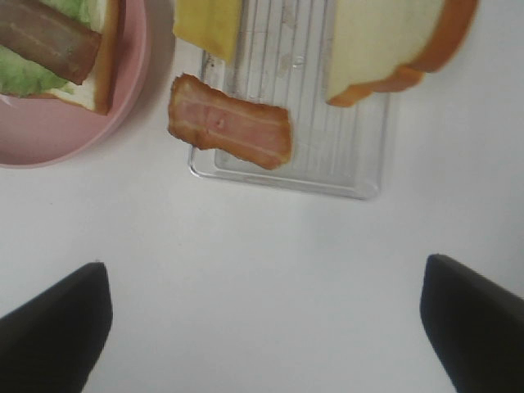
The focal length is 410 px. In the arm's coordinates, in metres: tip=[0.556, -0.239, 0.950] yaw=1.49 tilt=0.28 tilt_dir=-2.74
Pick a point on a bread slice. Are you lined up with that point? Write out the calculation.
Bread slice: pixel (385, 42)
Going straight down, the gripper lands at: (290, 190)
Error right in the picture ≈ 0.055 m
Error up in the picture ≈ 0.099 m
Picture right, in the arm's axes = (cos(yaw), sin(yaw)) = (cos(1.49), sin(1.49)) = (0.081, 0.997)
Picture up, in the arm's axes = (-sin(yaw), cos(yaw)) = (-0.997, 0.081)
Move = error right * picture right + error up * picture up = 0.055 * (0.081, 0.997) + 0.099 * (-0.997, 0.081) = (-0.094, 0.063) m
Target = tip + move = (0.556, -0.239) + (-0.094, 0.063) = (0.462, -0.176) m
Length of the move = sqrt((-0.094)^2 + 0.063^2) = 0.113 m
Lined up (within 0.02 m)? 0.113 >= 0.02, so no
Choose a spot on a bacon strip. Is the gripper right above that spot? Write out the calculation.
Bacon strip: pixel (230, 123)
Going straight down, the gripper lands at: (290, 190)
Error right in the picture ≈ -0.043 m
Error up in the picture ≈ 0.053 m
Picture right, in the arm's axes = (cos(yaw), sin(yaw)) = (cos(1.49), sin(1.49)) = (0.081, 0.997)
Picture up, in the arm's axes = (-sin(yaw), cos(yaw)) = (-0.997, 0.081)
Move = error right * picture right + error up * picture up = -0.043 * (0.081, 0.997) + 0.053 * (-0.997, 0.081) = (-0.056, -0.039) m
Target = tip + move = (0.556, -0.239) + (-0.056, -0.039) = (0.500, -0.278) m
Length of the move = sqrt((-0.056)^2 + (-0.039)^2) = 0.068 m
Lined up (within 0.02 m)? 0.068 >= 0.02, so no
